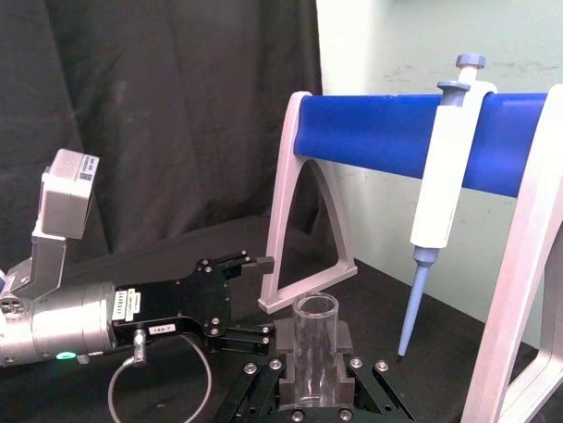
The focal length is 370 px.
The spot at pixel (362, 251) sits 108.1 centimetres from the camera.
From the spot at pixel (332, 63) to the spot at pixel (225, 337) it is 74.2 centimetres.
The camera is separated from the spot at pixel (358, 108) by 36.5 centimetres.
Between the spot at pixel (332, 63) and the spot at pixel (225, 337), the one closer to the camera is the spot at pixel (225, 337).
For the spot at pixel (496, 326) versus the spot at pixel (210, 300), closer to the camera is the spot at pixel (496, 326).
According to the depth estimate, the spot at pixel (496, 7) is 59.8 centimetres from the camera.
